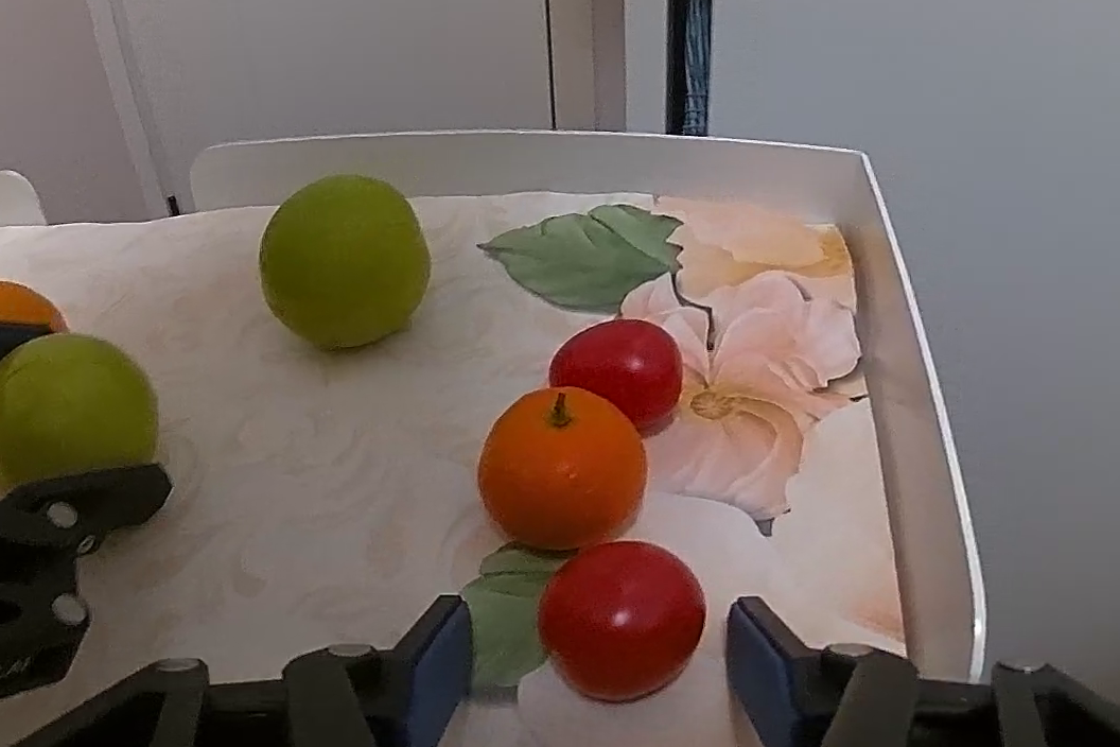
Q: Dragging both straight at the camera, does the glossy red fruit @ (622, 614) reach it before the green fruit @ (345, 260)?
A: yes
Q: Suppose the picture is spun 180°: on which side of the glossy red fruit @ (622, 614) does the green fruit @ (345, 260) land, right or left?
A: right
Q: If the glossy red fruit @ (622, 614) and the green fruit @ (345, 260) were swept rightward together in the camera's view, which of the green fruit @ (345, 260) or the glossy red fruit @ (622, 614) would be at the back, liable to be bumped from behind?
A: the green fruit
